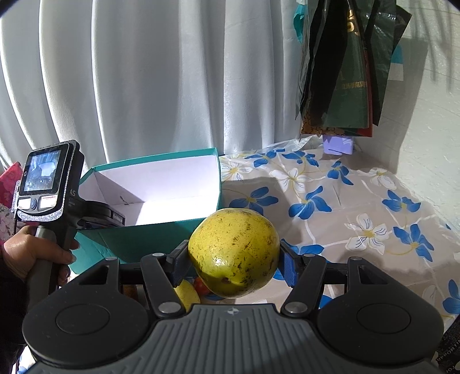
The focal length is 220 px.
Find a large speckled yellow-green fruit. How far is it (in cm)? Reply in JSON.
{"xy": [233, 252], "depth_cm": 10.1}
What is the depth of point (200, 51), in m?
0.448
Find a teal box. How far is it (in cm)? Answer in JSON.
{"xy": [149, 239], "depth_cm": 24.6}
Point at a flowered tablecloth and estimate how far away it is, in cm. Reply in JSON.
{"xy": [359, 213], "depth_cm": 37.5}
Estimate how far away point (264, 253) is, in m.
0.105
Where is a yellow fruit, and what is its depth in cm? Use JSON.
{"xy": [185, 293], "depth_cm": 22.3}
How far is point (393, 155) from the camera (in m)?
0.462
